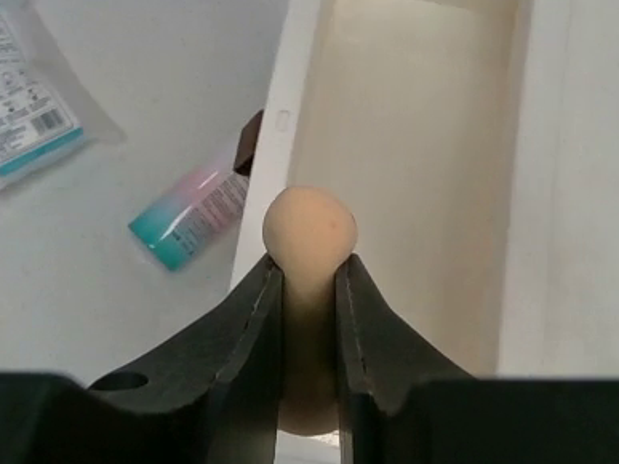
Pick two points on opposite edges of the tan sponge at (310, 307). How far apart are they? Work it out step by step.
Physical size ≈ 5.3 cm
Opposite edges: (310, 188), (310, 436)
Apparent size = 436 - 188 = 248 px
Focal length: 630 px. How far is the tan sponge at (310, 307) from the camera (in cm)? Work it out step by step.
Distance = focal length × physical size / apparent size = 630 × 5.3 / 248 = 13.5 cm
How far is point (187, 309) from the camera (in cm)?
43.9
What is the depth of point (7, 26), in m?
0.442
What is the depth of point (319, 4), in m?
0.262
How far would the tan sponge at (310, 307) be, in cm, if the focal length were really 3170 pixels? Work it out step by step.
Distance = focal length × physical size / apparent size = 3170 × 5.3 / 248 = 67.7 cm
